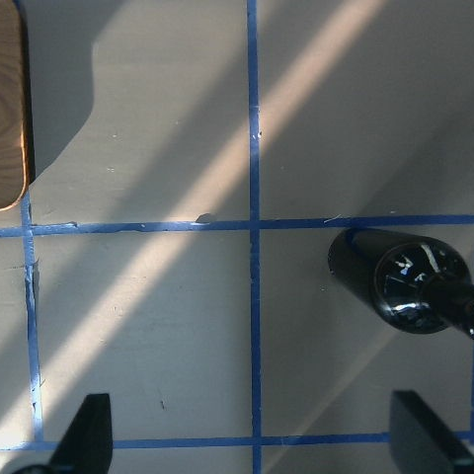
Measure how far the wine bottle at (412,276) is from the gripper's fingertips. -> 204 millimeters
